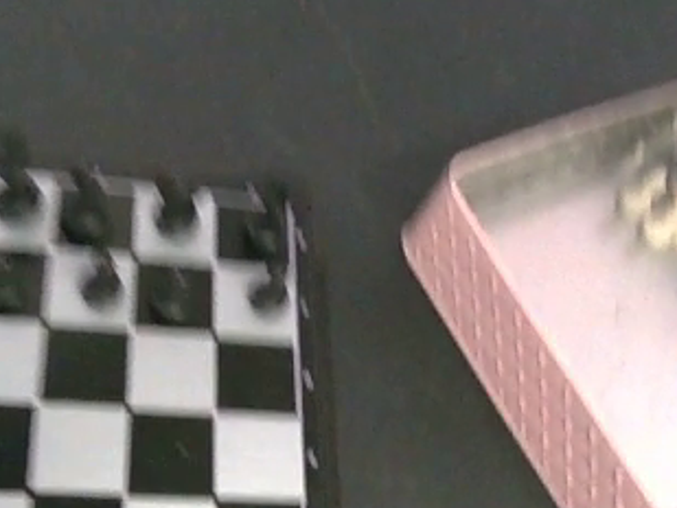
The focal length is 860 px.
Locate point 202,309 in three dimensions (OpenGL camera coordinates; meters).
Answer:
(-0.052, -0.022, -0.327)

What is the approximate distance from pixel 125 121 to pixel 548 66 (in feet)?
0.764

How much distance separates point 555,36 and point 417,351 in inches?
8.88

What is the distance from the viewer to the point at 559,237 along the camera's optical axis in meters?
0.419

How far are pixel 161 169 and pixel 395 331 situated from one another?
119 millimetres

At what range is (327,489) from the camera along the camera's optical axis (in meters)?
0.306

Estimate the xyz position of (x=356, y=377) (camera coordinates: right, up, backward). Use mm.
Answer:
(7, -51, -349)

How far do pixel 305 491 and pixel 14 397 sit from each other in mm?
108

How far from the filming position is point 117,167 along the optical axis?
14.25 inches

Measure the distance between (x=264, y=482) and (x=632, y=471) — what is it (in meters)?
0.133

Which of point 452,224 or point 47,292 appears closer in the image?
point 47,292

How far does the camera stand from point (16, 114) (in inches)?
14.39

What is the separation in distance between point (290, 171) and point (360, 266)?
0.054 m

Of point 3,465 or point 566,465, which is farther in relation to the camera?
point 566,465

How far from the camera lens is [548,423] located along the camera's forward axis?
338 mm

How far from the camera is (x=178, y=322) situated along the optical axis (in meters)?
0.321

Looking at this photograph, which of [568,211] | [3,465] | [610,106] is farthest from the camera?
[610,106]

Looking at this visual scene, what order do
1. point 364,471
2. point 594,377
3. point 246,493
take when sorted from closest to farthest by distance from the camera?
point 246,493 < point 364,471 < point 594,377

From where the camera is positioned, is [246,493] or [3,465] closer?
[3,465]

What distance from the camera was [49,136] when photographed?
1.197ft

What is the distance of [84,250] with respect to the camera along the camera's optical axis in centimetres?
32.5

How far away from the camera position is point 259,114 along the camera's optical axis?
1.333ft

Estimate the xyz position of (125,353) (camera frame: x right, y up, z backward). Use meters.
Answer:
(-0.078, -0.036, -0.309)
